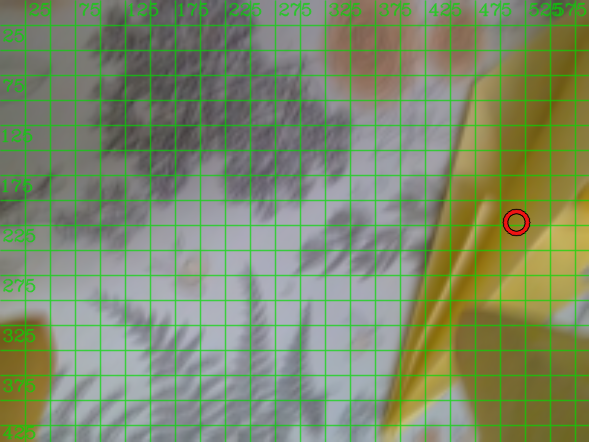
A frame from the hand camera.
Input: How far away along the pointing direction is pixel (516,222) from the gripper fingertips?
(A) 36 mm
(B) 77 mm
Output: B
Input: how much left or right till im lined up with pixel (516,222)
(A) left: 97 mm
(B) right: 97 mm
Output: B
